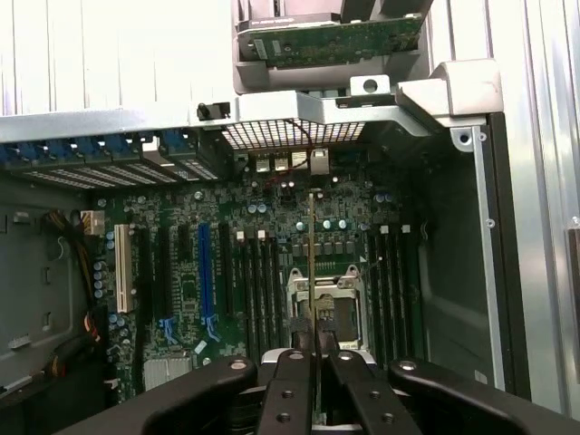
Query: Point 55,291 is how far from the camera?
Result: 12.5 in
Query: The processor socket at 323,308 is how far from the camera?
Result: 13.8 in
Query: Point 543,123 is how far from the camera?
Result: 14.4 in
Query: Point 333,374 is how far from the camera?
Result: 4.0 in
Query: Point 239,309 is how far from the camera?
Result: 14.0 in
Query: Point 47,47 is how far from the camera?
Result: 15.3 in
